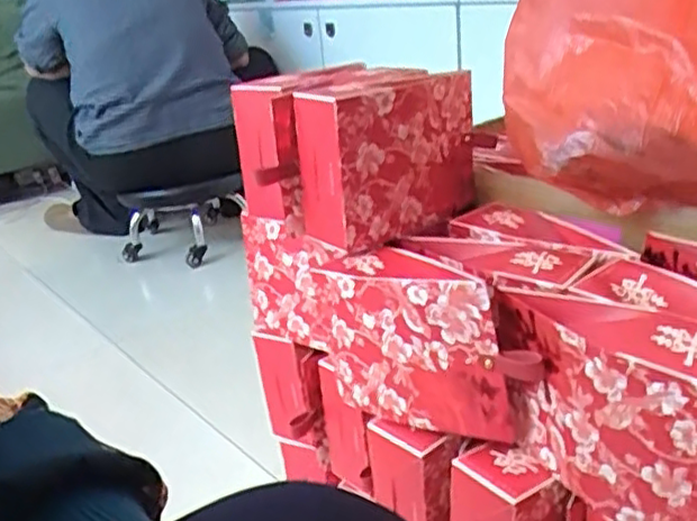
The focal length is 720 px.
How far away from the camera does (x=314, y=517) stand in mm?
335

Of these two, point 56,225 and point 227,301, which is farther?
point 56,225

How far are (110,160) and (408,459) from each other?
1.326m

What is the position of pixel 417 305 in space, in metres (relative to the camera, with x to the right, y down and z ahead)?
(0.055, 0.036, 0.572)

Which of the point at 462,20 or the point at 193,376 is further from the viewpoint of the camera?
the point at 193,376

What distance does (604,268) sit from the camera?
0.566 metres

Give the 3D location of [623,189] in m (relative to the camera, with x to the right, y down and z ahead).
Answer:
(0.234, -0.061, 0.612)

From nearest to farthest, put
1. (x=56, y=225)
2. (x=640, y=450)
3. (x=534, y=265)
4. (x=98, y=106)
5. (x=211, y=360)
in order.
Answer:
(x=640, y=450)
(x=534, y=265)
(x=98, y=106)
(x=211, y=360)
(x=56, y=225)

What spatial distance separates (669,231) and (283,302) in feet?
1.291

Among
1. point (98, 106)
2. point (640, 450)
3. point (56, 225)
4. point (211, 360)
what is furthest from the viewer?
point (56, 225)

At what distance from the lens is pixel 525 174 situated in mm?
693

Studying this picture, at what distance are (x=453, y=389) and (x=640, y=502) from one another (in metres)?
0.161

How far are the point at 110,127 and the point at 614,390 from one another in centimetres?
139.7

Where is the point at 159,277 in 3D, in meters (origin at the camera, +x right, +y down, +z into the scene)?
(-0.510, 0.047, 1.934)

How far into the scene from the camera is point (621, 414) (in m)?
0.467

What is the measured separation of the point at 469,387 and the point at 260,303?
31.3cm

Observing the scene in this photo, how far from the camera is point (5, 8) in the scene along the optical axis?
241.6 cm

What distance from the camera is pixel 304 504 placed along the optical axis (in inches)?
13.28

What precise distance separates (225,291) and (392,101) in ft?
4.033

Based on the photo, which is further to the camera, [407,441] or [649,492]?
[407,441]

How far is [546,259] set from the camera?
59.6 cm

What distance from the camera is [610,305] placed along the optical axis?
510 millimetres

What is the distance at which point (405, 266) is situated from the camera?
63.4 centimetres
